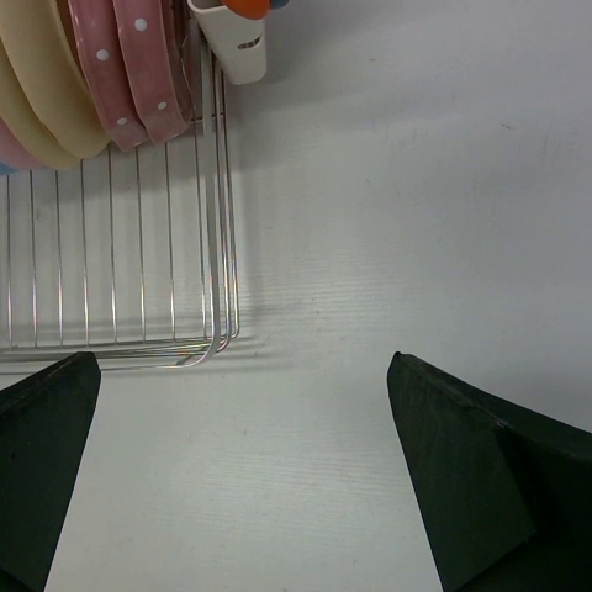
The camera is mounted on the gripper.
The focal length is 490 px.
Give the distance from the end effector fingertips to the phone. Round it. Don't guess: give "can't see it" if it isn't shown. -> can't see it
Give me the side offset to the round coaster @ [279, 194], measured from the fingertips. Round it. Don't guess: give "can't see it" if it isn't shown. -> can't see it
Locate a white utensil cup with one point. Don't guess: give "can't see it" if it isn't shown. -> [236, 45]
